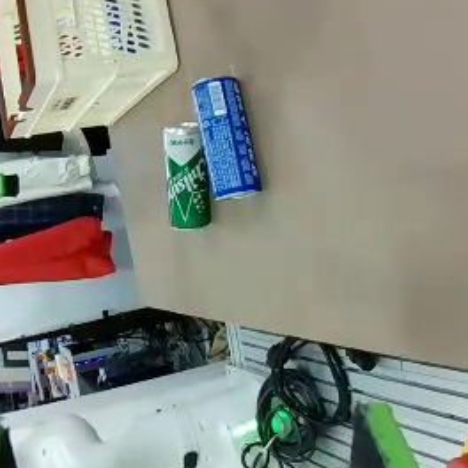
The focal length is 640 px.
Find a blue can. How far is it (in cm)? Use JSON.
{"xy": [227, 140], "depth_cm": 67.6}
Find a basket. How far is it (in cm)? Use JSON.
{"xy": [78, 2], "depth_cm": 80.0}
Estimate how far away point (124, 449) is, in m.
0.968
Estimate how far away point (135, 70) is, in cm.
83.3
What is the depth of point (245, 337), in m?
1.162
